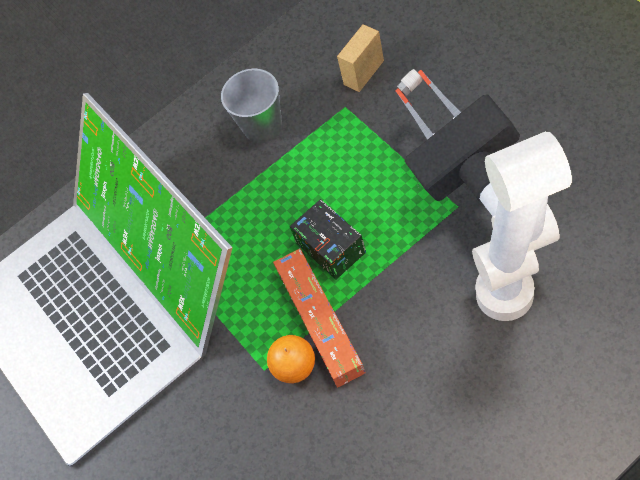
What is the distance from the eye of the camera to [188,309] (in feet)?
4.277

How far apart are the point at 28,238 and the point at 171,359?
1.110 feet

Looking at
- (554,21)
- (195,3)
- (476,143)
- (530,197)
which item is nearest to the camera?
(530,197)

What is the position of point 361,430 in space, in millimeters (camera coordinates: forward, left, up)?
(1245, -55, -253)

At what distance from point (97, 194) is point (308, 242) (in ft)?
1.094

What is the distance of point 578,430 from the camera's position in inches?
47.17

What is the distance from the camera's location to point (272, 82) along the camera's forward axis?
143.8 cm

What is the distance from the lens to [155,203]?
1.279 metres

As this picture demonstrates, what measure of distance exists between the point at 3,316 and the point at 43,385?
0.453 ft

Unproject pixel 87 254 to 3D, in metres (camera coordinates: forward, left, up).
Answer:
(1.430, 0.354, -0.022)

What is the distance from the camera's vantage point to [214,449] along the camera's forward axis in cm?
126.7

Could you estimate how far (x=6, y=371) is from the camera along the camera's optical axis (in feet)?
4.466

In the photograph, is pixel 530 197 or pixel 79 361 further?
pixel 79 361

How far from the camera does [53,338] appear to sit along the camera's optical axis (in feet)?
4.507

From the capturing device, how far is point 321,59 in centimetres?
154.5

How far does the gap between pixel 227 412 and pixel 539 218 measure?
51.3 centimetres

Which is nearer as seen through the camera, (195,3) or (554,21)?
(554,21)

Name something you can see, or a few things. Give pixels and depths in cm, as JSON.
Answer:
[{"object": "laptop", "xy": [108, 294], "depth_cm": 139.1}, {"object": "cup", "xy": [253, 99], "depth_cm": 149.0}]
